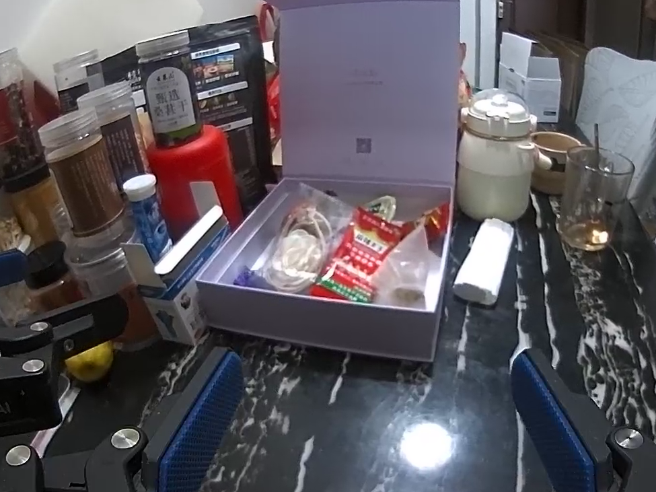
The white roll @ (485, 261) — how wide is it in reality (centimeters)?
4.4 centimeters

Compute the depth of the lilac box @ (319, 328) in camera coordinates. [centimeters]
34.9 centimeters

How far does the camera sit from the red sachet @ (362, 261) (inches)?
16.4 inches

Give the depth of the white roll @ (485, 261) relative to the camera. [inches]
16.8 inches

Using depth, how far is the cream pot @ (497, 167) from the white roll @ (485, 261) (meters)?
0.118 meters

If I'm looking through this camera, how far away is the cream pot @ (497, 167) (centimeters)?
46.6 centimeters

